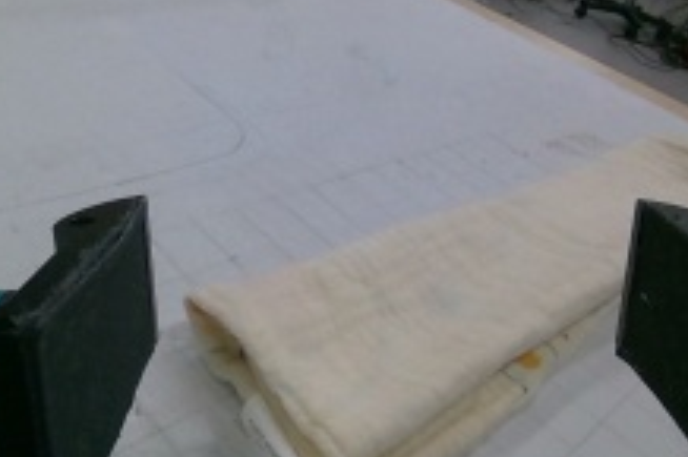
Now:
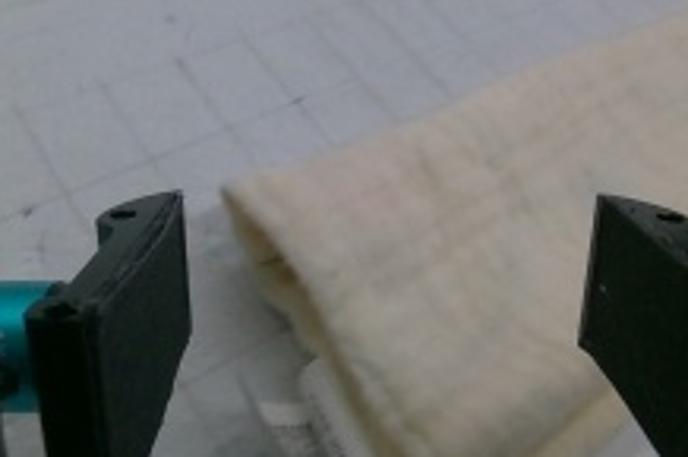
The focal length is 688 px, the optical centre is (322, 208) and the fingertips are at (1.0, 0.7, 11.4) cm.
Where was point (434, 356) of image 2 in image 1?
[330, 390]
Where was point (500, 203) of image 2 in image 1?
[372, 306]
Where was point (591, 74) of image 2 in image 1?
[432, 229]
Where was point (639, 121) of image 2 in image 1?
[468, 257]
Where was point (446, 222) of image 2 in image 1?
[336, 316]
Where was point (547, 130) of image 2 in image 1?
[403, 263]
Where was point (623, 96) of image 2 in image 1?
[455, 242]
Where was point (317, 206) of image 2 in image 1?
[248, 299]
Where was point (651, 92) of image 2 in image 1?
[476, 240]
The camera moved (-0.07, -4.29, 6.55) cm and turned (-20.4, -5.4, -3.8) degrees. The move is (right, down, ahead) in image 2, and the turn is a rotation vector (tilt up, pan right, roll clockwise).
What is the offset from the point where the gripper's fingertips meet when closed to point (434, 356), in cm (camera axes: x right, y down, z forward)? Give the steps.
In image 1: (330, 390)
Lens distortion: small
Corrected for the turn = (330, 390) rotated by (20.4, 5.4, 3.8) degrees = (391, 143)
Disparity in y = 143 - 356 = -213 px
Pixels from centre = 143 - 208 = -65 px
Depth = (focal length * move down - pixels from centre * move ahead) / disparity = (688 * (-4.29) - (-65) * 6.55) / (-213) = (-2951.52 - (-425.75)) / (-213) = -2525.77 / (-213) = 11.9 cm
Right of the camera = (x - centre x) * depth / focal length = (434 - 322) * 11.9 / 688 = 1.9 cm
Down from the camera = (y - centre y) * depth / focal length = (356 - 208) * 11.9 / 688 = 2.6 cm
From the fingertips = (right, down, depth) - fingertips = (1.9, 2.6, 11.9) - (1.0, 0.7, 11.4) = (0.9, 1.9, 0.5) cm
Between the fingers? no
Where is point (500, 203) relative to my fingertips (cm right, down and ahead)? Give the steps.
In image 1: (372, 306)
Lens distortion: small
Corrected for the turn = (372, 306) rotated by (20.4, 5.4, 3.8) degrees = (441, 63)
Disparity in y = 63 - 203 = -140 px
Pixels from centre = 63 - 208 = -145 px
Depth = (focal length * move down - pixels from centre * move ahead) / disparity = (688 * (-4.29) - (-145) * 6.55) / (-140) = (-2951.52 - (-949.75)) / (-140) = -2001.77 / (-140) = 14.3 cm
Right of the camera = (x - centre x) * depth / focal length = (500 - 322) * 14.3 / 688 = 3.7 cm
Down from the camera = (y - centre y) * depth / focal length = (203 - 208) * 14.3 / 688 = -0.1 cm
From the fingertips = (right, down, depth) - fingertips = (3.7, -0.1, 14.3) - (1.0, 0.7, 11.4) = (2.7, -0.8, 2.9) cm
Between the fingers? no
